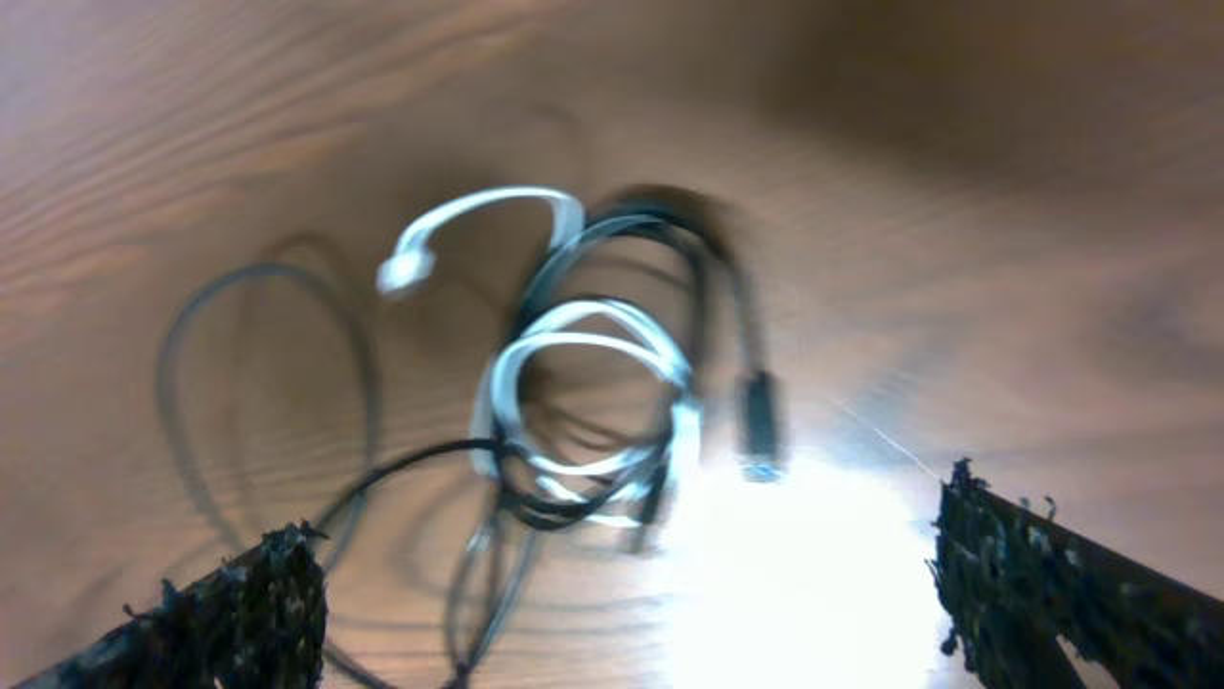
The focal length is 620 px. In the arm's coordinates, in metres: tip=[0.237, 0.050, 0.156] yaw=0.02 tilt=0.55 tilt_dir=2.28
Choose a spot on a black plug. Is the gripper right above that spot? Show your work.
Black plug: at (762, 443)
Going straight down, the gripper lands at: (758, 422)
Gap right in the image ≈ 0.002 m
Gap up in the image ≈ -0.008 m
Image right, in the arm's axes = (cos(yaw), sin(yaw)) = (cos(0.02), sin(0.02)) = (1.000, 0.020)
Image up, in the arm's axes = (-sin(yaw), cos(yaw)) = (-0.020, 1.000)
Move = gap right * image right + gap up * image up = 0.002 * (1.000, 0.020) + (-0.008) * (-0.020, 1.000) = (0.002, -0.008) m
New position = tip + move = (0.237, 0.050) + (0.002, -0.008) = (0.239, 0.042) m
Length of the move = sqrt(0.002^2 + (-0.008)^2) = 0.008 m
Lined up (within 0.02 m)? 0.008 < 0.02, so yes
